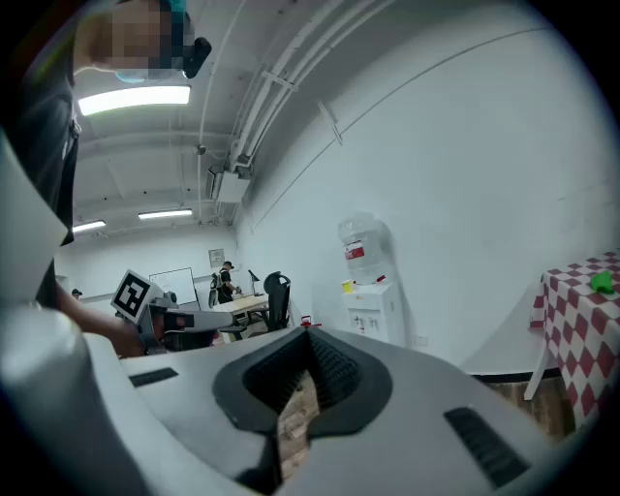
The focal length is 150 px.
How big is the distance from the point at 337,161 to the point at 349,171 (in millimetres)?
182

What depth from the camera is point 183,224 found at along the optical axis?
3.326 m

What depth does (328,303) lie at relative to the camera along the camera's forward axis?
151.1 centimetres

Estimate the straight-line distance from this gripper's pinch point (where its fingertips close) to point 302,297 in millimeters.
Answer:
1862

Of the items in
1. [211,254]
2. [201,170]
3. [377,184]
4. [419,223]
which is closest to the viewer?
[419,223]

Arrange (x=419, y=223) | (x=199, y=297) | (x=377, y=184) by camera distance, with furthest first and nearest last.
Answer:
1. (x=199, y=297)
2. (x=377, y=184)
3. (x=419, y=223)

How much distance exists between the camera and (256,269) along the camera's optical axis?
10.161ft

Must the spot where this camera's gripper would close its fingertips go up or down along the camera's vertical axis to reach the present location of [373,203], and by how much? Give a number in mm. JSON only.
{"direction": "up", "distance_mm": 412}

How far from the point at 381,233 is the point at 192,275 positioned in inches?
165.17

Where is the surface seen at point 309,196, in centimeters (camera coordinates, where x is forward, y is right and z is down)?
(154.5, -1.3, -61.3)

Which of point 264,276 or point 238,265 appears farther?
point 238,265

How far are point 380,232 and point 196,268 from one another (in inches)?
172.59

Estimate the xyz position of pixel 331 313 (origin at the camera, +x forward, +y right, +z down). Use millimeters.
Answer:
(1494, 225, 655)

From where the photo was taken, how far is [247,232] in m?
3.260

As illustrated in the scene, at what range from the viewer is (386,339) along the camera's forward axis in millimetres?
743

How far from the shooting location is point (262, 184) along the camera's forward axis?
2.411m

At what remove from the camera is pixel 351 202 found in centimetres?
116.3

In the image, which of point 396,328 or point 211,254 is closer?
point 396,328

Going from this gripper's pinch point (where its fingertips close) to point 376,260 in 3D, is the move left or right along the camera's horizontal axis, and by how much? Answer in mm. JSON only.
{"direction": "right", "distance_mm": 421}

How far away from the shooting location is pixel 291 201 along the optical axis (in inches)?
71.59

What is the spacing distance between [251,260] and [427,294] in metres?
3.305

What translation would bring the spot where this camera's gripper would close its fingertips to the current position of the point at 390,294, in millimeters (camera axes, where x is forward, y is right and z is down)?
(724, 506, 208)

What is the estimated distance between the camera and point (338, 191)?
1.238 m

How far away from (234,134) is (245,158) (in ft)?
1.682

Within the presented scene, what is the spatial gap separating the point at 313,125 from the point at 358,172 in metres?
0.882

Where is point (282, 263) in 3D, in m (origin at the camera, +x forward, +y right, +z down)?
(2.188, -0.429, 0.179)

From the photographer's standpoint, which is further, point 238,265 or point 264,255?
point 238,265
